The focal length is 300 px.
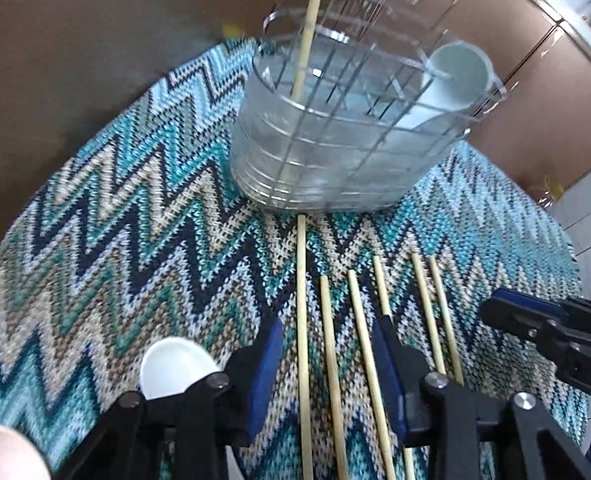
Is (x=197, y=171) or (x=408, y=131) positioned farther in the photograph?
(x=197, y=171)

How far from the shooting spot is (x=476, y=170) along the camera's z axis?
1.047 ft

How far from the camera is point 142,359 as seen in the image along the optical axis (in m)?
0.143

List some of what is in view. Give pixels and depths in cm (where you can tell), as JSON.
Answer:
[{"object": "pale pink spoon", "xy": [12, 464]}, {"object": "white spoon", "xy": [456, 75], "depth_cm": 15.5}, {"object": "clear plastic utensil holder", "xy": [332, 144]}, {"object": "zigzag blue-patterned mat", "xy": [125, 227], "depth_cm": 17.3}]

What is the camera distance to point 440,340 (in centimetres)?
20.0

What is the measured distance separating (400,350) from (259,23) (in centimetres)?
40.5

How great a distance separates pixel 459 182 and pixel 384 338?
0.265 meters

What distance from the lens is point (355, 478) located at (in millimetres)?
139

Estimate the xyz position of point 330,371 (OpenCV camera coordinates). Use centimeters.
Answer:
(1.9, 7.8, 16.6)

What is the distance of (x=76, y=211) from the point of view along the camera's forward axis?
0.165 m

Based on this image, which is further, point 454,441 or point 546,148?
point 546,148

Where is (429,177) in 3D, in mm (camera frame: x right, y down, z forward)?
(135, -64, 282)

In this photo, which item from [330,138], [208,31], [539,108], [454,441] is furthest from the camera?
[539,108]

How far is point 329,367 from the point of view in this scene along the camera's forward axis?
0.168 metres

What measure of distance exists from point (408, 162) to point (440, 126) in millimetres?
34

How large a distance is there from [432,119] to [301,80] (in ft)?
0.244

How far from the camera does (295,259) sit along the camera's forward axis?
19.9 cm

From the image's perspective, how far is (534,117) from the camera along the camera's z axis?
26.49 inches
